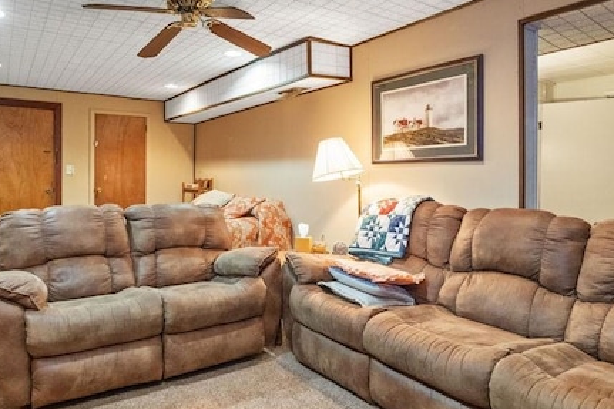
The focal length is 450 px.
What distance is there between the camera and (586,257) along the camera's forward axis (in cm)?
221

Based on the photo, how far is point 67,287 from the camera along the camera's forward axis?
263cm

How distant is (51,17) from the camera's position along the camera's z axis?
9.90ft

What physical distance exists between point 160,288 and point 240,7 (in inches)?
77.6

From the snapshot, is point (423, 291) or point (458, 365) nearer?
point (458, 365)

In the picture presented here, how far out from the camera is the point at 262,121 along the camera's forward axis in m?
5.20

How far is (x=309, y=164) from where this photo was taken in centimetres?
450

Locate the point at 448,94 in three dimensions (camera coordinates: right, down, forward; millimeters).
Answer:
(967, -767, 3189)

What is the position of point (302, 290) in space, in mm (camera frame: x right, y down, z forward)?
(-36, 529, 2851)

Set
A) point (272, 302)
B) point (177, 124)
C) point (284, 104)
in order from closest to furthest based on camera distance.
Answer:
point (272, 302) < point (284, 104) < point (177, 124)

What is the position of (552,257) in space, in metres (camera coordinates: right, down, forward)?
(1.16, 0.25, 2.29)

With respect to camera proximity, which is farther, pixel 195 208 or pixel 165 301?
pixel 195 208

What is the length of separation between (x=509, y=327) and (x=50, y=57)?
4396 mm

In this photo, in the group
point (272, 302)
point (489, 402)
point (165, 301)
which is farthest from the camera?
point (272, 302)

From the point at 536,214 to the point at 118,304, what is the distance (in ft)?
7.34

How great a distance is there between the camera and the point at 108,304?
7.78 ft

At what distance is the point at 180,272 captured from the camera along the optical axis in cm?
304

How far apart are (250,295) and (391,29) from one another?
2.29 meters

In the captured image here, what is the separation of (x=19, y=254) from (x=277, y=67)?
8.47 feet

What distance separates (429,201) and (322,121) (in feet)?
5.30

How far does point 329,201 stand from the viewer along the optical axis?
4.25 meters

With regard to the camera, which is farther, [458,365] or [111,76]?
[111,76]

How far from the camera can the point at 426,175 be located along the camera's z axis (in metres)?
3.39
